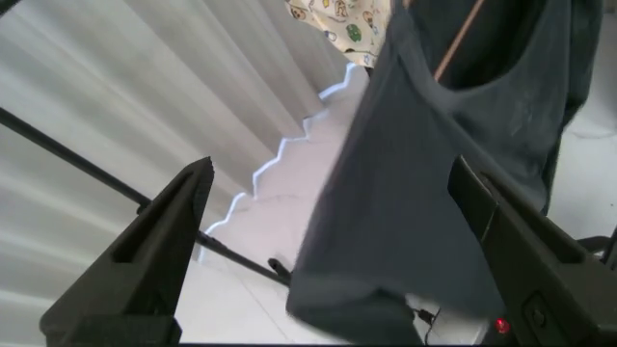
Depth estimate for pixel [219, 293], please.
roughly 1.38 m
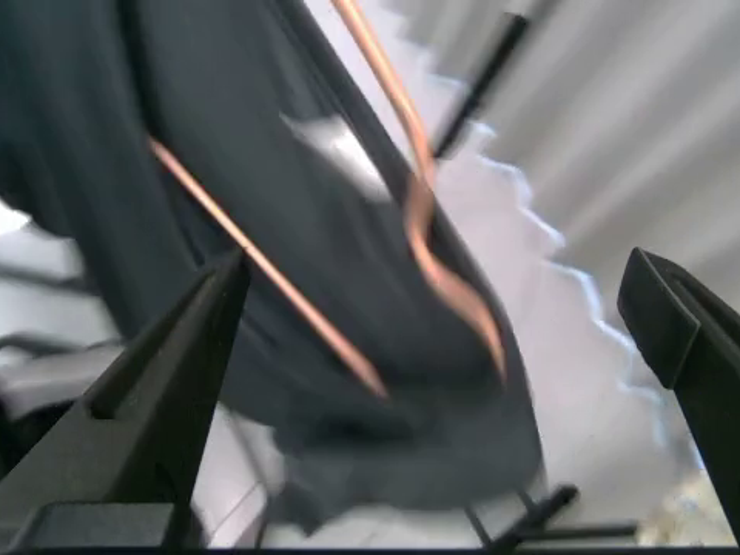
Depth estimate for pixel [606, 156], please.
roughly 1.28 m
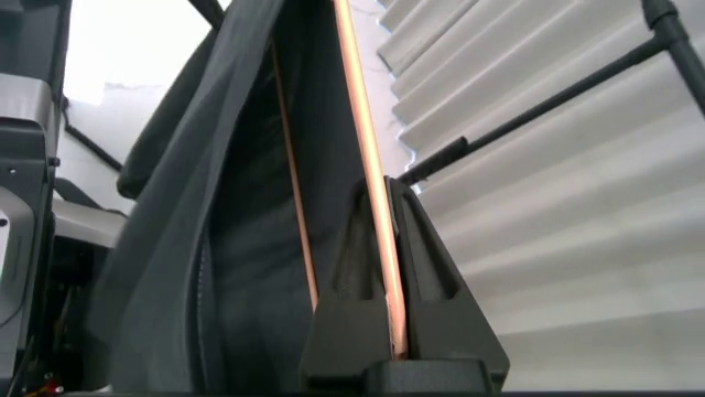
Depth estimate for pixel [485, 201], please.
roughly 1.47 m
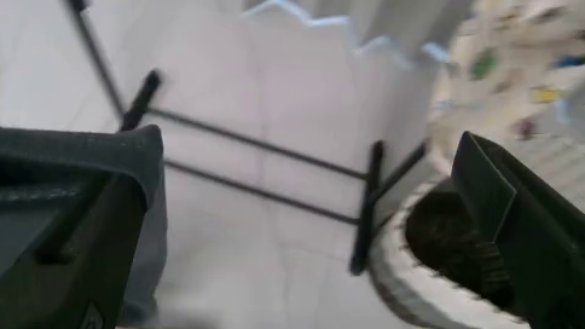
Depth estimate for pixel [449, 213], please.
roughly 1.02 m
